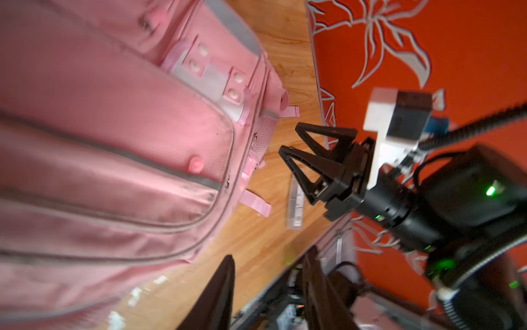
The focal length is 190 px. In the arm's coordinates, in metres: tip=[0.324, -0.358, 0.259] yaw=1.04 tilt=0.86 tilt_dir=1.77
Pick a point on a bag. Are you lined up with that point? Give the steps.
Bag: pixel (143, 100)
Spot straight below the gripper: (182, 218)
Offset right in the picture: about -0.035 m
Offset up in the picture: about 0.113 m
Picture right, in the arm's axes = (cos(yaw), sin(yaw)) = (cos(1.04), sin(1.04)) = (0.506, 0.862)
Picture up, in the arm's axes = (-sin(yaw), cos(yaw)) = (-0.862, 0.506)
Move = offset right * picture right + offset up * picture up = -0.035 * (0.506, 0.862) + 0.113 * (-0.862, 0.506) = (-0.115, 0.027) m
Goal = tip + move = (0.324, -0.358) + (-0.115, 0.027) = (0.209, -0.331) m
Length of the move = sqrt((-0.115)^2 + 0.027^2) = 0.118 m
Lined up (within 0.02 m)? 0.118 >= 0.02, so no
